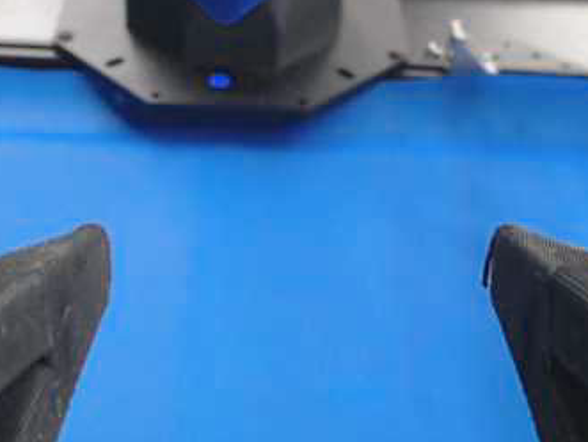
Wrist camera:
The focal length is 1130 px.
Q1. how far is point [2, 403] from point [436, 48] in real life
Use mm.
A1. Estimated: 549 mm.

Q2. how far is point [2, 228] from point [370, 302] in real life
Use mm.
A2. Estimated: 175 mm.

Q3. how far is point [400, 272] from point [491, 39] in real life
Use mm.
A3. Estimated: 227 mm.

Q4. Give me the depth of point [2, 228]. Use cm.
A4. About 52.8 cm.

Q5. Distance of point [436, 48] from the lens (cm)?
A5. Depth: 66.1 cm.

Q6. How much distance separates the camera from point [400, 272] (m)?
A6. 0.526 m from the camera.

